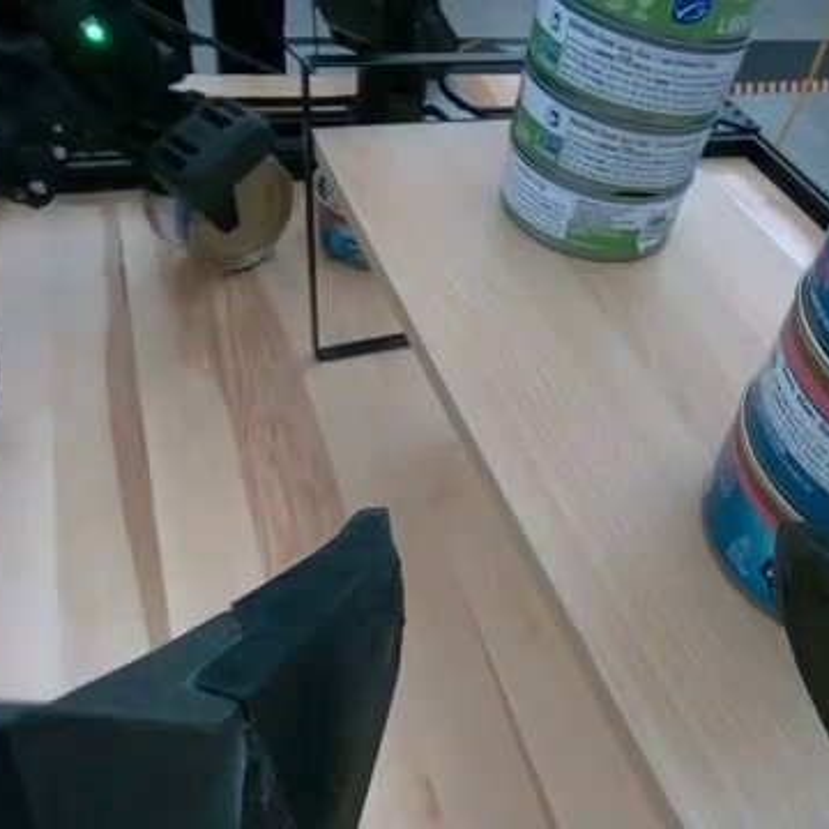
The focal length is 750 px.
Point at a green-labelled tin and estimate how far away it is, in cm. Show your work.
Position in the image: (597, 226)
Edges: (503, 192), (669, 232)
Size in the image = √((669 − 503)² + (232 − 192)²) = 171 px
Actual size ≈ 7.6 cm
Depth = focal length × actual size ÷ size in the image = 750 × 7.6 ÷ 171 = 33.3 cm
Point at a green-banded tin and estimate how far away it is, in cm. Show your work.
Position in the image: (602, 153)
Edges: (514, 118), (694, 170)
Size in the image = √((694 − 514)² + (170 − 118)²) = 187 px
Actual size ≈ 7.7 cm
Depth = focal length × actual size ÷ size in the image = 750 × 7.7 ÷ 187 = 30.9 cm
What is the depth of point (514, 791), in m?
0.313
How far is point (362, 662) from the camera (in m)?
0.083
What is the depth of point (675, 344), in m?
0.302
